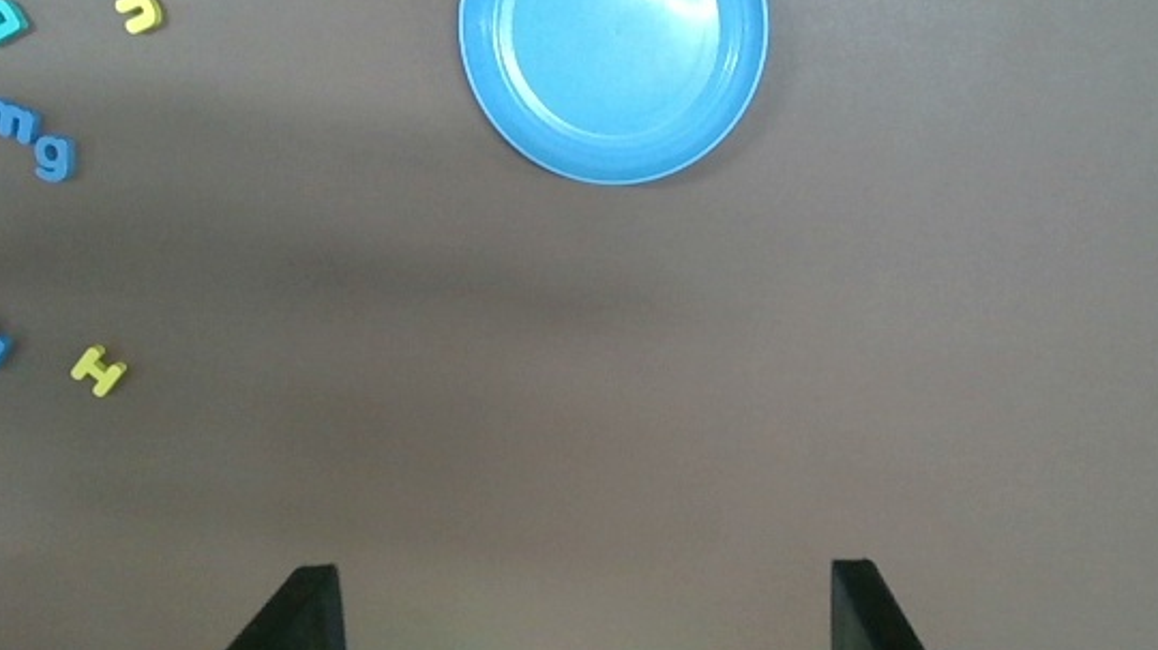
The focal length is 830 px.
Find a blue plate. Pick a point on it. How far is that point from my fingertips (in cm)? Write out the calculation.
Where the fingertips would meet: pixel (589, 573), depth ≈ 16.4 cm
Blue plate: pixel (612, 16), depth ≈ 54.1 cm
Ahead = object depth - fingertip depth = 54.1 - 16.4 = 37.7 cm
Right of the fingertips ≈ -1.0 cm
Down from the fingertips ≈ -22.6 cm
Total distance = √(ahead² + right² + down²) = √(37.7² + (-1.0)² + (-22.6)²) = 44.0 cm
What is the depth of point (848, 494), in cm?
62.3
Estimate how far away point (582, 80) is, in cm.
55.2
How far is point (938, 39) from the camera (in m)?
0.539
